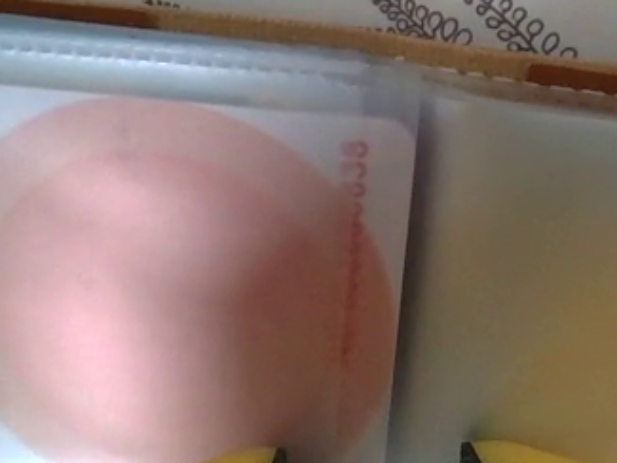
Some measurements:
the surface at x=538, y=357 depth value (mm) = 87
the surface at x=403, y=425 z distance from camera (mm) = 97
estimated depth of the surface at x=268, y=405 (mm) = 94
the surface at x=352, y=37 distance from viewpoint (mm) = 83
